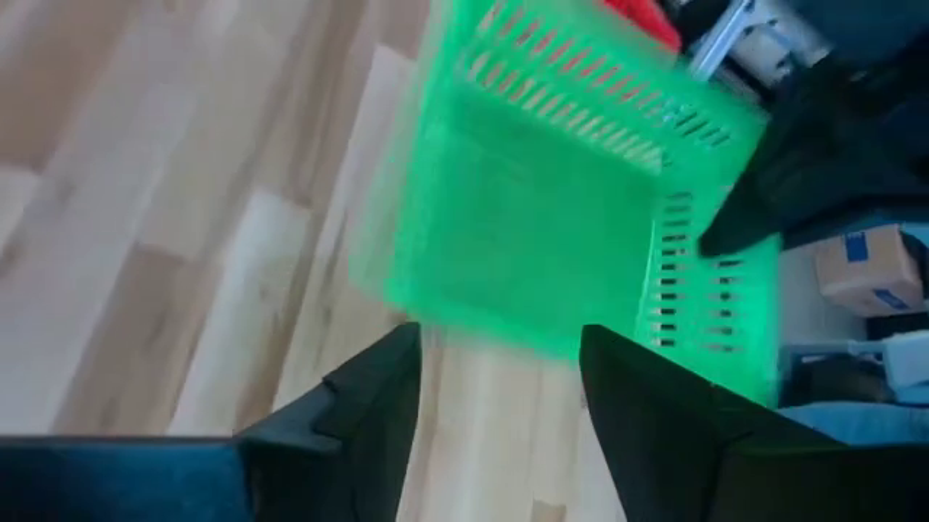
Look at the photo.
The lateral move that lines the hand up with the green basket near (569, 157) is 6.9 cm to the right.
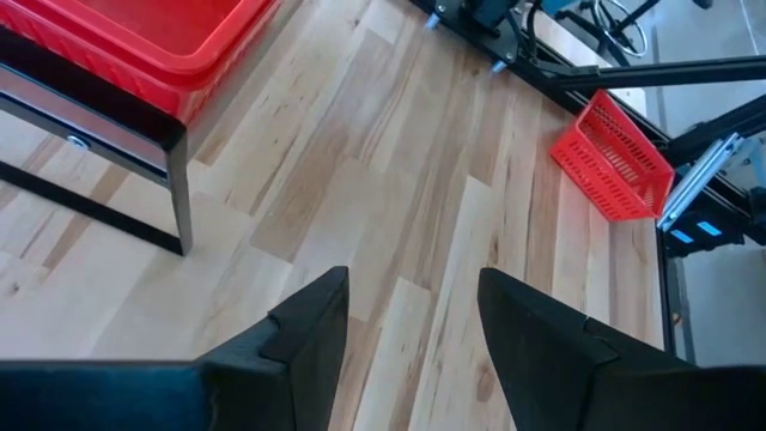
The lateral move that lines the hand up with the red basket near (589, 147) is 23.4 cm to the right.
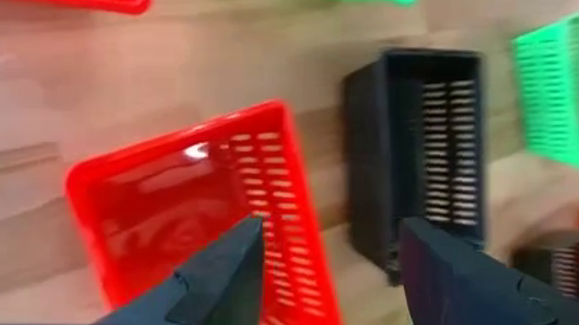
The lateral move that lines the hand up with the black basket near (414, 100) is 8.5 cm to the right.
